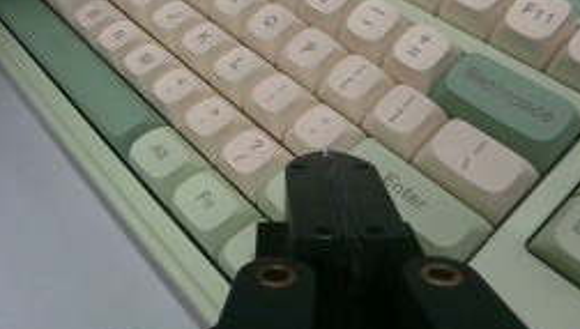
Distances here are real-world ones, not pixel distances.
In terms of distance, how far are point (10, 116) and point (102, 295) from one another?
0.326 feet

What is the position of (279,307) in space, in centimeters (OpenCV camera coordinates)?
(-0.1, 1.8, 6.3)

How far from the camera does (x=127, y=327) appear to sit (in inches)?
5.98

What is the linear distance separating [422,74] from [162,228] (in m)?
0.086

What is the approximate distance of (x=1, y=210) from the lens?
0.184 m

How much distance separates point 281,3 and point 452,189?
9.0 cm

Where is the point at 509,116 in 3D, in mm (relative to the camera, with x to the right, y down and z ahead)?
(56, -12, 129)

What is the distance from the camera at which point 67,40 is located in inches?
7.28

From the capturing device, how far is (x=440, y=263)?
6.9cm

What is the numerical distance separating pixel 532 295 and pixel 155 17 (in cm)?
14.8

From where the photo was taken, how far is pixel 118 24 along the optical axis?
0.600 ft

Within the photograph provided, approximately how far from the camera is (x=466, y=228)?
120 millimetres

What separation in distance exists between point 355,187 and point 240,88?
0.261 feet

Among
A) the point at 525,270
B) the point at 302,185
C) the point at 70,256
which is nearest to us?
the point at 302,185

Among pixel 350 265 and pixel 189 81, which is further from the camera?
pixel 189 81

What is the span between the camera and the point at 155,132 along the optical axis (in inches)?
6.08

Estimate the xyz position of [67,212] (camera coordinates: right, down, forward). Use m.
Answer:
(-0.080, 0.017, 0.178)

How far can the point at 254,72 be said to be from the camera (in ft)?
0.517

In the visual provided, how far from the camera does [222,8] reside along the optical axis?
0.577 ft

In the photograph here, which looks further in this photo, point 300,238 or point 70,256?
point 70,256

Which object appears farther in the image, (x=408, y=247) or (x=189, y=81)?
(x=189, y=81)

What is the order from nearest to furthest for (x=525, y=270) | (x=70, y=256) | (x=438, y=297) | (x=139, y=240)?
(x=438, y=297) → (x=525, y=270) → (x=139, y=240) → (x=70, y=256)

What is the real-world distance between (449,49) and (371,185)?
0.074m
